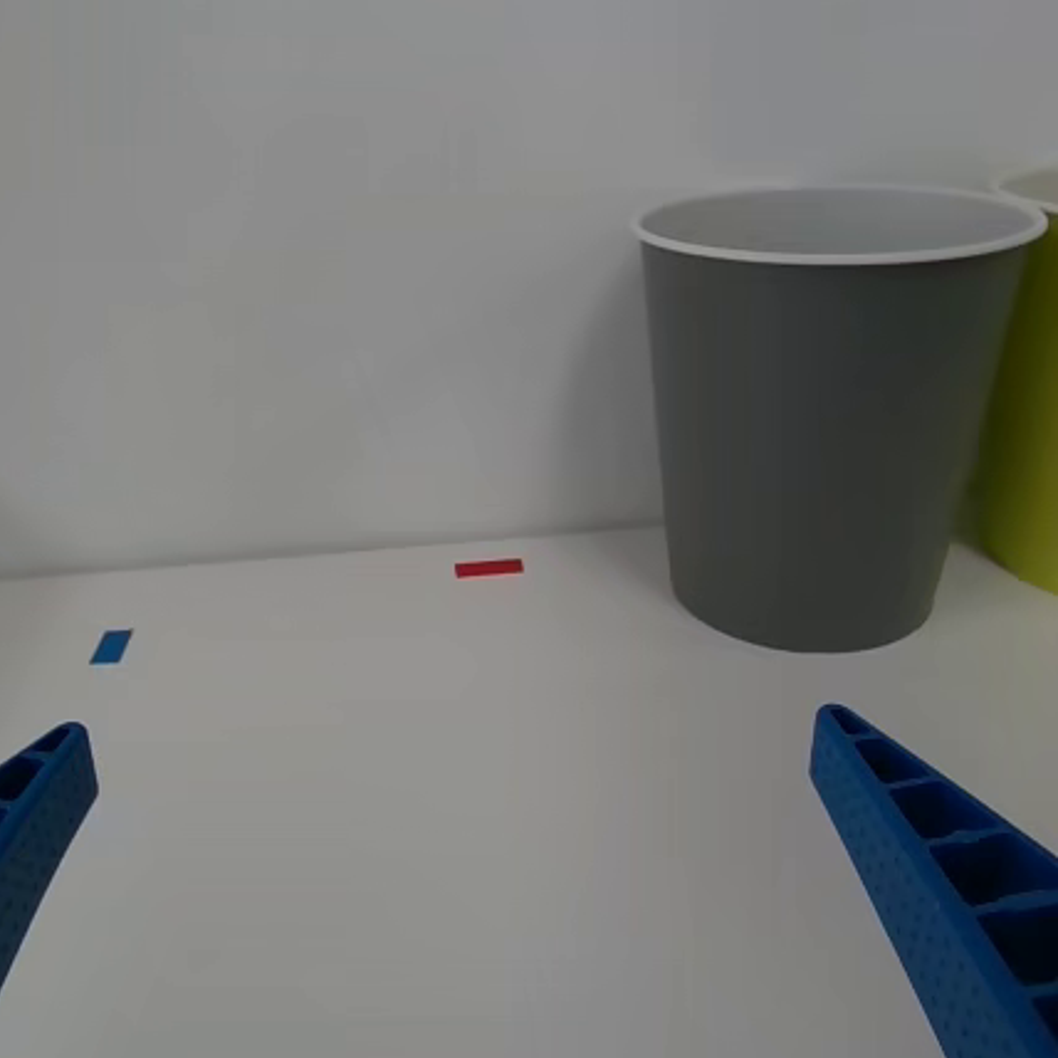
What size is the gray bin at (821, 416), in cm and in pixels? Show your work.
True span ≈ 28.2 cm
Opposite edges: (840, 186), (840, 651)
Apparent span = 651 − 186 = 465 px
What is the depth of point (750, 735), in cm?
47.2
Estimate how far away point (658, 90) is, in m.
0.578
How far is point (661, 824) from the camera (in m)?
0.423
